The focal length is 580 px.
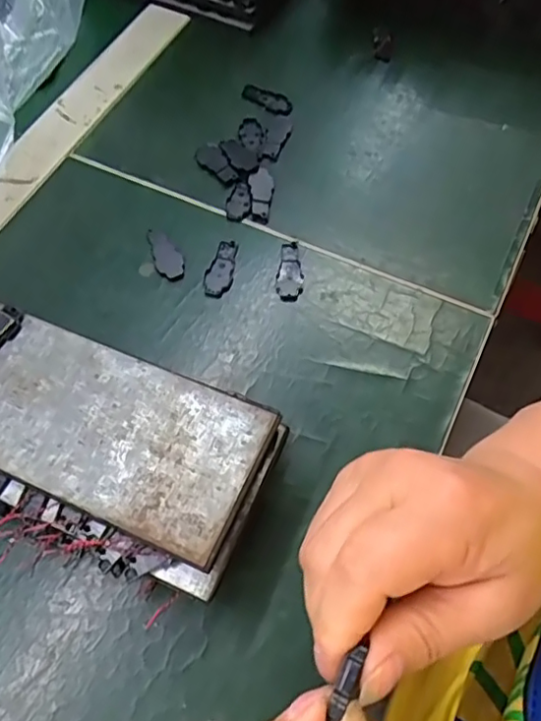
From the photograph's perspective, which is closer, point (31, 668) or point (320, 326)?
point (31, 668)

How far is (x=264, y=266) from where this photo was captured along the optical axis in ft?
1.141

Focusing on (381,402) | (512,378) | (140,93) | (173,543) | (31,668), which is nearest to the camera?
(173,543)

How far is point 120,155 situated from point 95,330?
0.470ft

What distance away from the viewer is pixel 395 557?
179 mm

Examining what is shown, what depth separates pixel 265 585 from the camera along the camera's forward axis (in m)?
0.265

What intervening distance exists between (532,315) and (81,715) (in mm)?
1069

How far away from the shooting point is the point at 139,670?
25.1cm

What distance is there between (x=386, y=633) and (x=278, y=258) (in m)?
0.223

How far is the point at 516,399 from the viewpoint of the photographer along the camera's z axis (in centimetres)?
106.7

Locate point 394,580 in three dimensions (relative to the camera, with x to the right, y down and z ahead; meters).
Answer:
(0.038, 0.067, 0.177)

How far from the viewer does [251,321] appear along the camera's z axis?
33.4 centimetres

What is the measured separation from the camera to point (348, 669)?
178 millimetres

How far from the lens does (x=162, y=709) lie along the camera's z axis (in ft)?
0.798

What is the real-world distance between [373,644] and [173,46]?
44.1 centimetres

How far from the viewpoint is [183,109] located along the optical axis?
0.425m

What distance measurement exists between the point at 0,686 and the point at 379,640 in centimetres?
17.0

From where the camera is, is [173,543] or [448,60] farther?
[448,60]

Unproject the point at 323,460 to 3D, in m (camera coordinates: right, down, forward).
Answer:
(0.026, 0.050, 0.291)

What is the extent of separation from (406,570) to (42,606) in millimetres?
174

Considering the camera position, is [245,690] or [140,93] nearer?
[245,690]

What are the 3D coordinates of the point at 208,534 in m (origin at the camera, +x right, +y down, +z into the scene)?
(-0.025, 0.068, 0.228)

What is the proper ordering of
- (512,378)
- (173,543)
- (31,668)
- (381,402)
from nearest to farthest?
(173,543) → (31,668) → (381,402) → (512,378)
